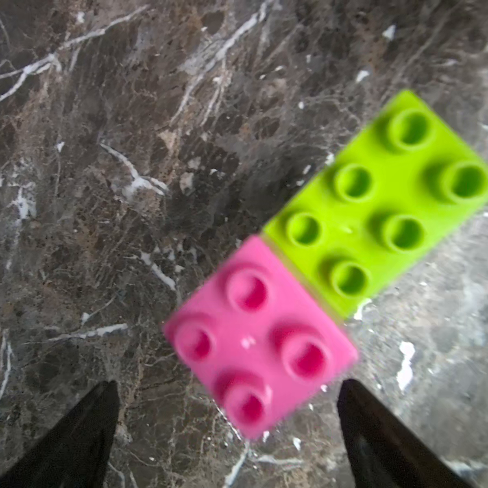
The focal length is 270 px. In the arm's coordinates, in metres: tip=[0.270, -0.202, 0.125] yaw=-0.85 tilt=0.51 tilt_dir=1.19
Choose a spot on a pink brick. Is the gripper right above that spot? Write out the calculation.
Pink brick: pixel (252, 334)
Where the gripper would land: (260, 307)
Offset right in the picture ≈ 0.015 m (measured parallel to the ground, though from here the point appears left of the landing spot)
Offset up in the picture ≈ 0.032 m (measured parallel to the ground, though from here the point appears below the landing spot)
Picture right, in the arm's axes = (cos(yaw), sin(yaw)) = (cos(-0.85), sin(-0.85)) = (0.660, -0.751)
Picture up, in the arm's axes = (-sin(yaw), cos(yaw)) = (0.751, 0.660)
Move = offset right * picture right + offset up * picture up = 0.015 * (0.660, -0.751) + 0.032 * (0.751, 0.660) = (0.034, 0.010) m
Target = tip + move = (0.270, -0.202) + (0.034, 0.010) = (0.304, -0.192) m
Distance to move = sqrt(0.034^2 + 0.010^2) = 0.035 m
Lined up (within 0.02 m)? 0.035 >= 0.02, so no
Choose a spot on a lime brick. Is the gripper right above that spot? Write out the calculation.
Lime brick: pixel (407, 181)
Where the gripper would land: (260, 307)
Offset right in the picture ≈ 0.050 m
Offset up in the picture ≈ 0.063 m
Picture right, in the arm's axes = (cos(yaw), sin(yaw)) = (cos(-0.85), sin(-0.85)) = (0.660, -0.751)
Picture up, in the arm's axes = (-sin(yaw), cos(yaw)) = (0.751, 0.660)
Move = offset right * picture right + offset up * picture up = 0.050 * (0.660, -0.751) + 0.063 * (0.751, 0.660) = (0.080, 0.004) m
Target = tip + move = (0.270, -0.202) + (0.080, 0.004) = (0.350, -0.198) m
Distance to move = sqrt(0.080^2 + 0.004^2) = 0.080 m
Lined up (within 0.02 m)? 0.080 >= 0.02, so no
